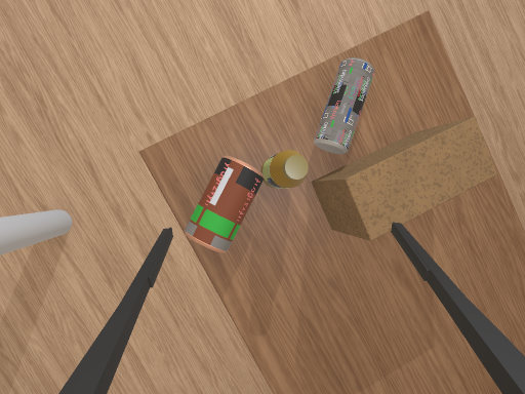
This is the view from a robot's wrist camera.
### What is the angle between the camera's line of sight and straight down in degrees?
11

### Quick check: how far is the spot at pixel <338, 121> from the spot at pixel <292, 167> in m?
0.12

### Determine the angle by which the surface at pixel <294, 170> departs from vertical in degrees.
89

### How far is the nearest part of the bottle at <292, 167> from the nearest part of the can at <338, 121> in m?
0.04

